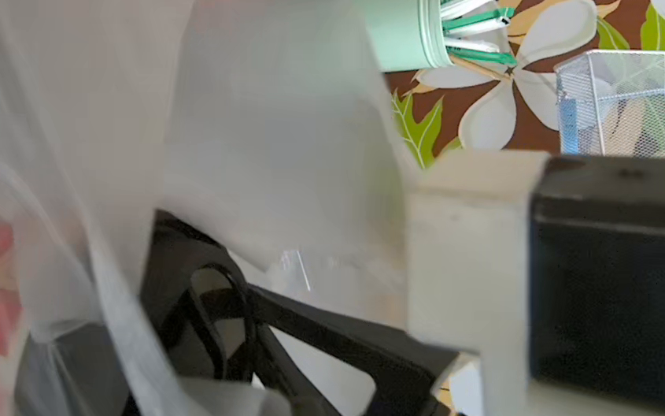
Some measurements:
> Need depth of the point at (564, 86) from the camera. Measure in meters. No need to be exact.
0.64 m
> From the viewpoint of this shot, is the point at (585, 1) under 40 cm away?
no
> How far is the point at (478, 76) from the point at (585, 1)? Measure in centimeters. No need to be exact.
17 cm
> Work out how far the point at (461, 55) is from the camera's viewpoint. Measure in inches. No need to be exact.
24 in
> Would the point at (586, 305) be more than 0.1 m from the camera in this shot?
no
